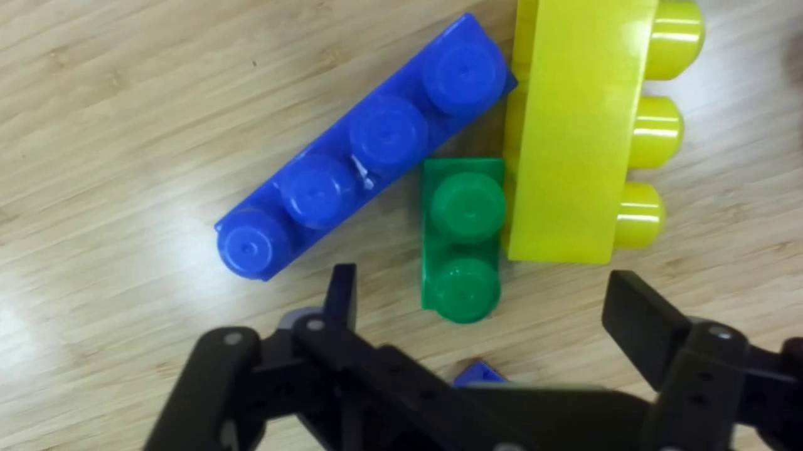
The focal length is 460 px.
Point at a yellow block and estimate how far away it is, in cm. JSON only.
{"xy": [590, 130], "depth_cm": 15.8}
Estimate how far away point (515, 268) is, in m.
0.21
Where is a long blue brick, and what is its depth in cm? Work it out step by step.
Position in the image: (450, 83)
Opposite edges: (226, 264), (495, 45)
Span in pixels = sqrt((495 - 226)^2 + (264 - 45)^2) = 347 px
True span ≈ 11.9 cm
Distance from the camera = focal length * true span / span in pixels = 460 * 11.9 / 347 = 15.8 cm
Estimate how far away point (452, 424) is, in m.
0.07
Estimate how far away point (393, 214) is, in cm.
20.0
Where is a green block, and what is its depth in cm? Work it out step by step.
Position in the image: (461, 180)
Opposite edges: (462, 158), (464, 323)
Span in pixels = sqrt((464 - 462)^2 + (323 - 158)^2) = 165 px
True span ≈ 6.2 cm
Distance from the camera = focal length * true span / span in pixels = 460 * 6.2 / 165 = 17.3 cm
